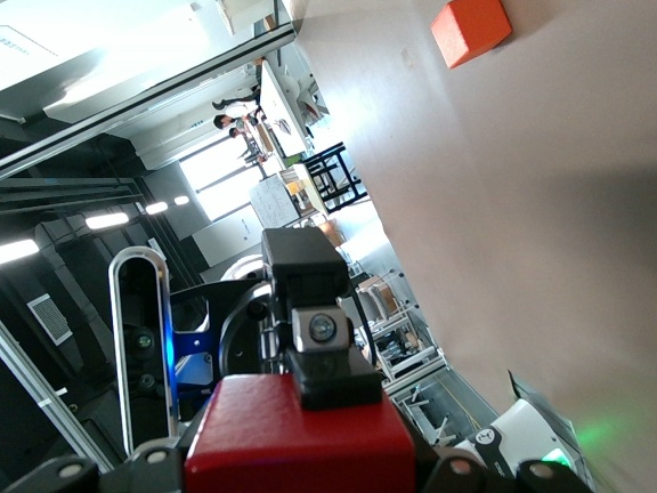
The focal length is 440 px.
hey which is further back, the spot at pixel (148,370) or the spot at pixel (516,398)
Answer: That would be the spot at pixel (516,398).
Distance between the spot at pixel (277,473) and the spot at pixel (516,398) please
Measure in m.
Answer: approx 0.968m
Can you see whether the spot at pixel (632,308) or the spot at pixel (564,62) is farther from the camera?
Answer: My answer is the spot at pixel (632,308).
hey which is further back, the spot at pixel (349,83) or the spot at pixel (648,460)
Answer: The more distant is the spot at pixel (349,83).
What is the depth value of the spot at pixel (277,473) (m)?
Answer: Looks like 0.097m.
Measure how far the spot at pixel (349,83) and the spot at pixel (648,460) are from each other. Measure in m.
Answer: Roughly 0.869m in a straight line.
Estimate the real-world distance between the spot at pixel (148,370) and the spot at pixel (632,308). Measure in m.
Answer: Roughly 0.447m.
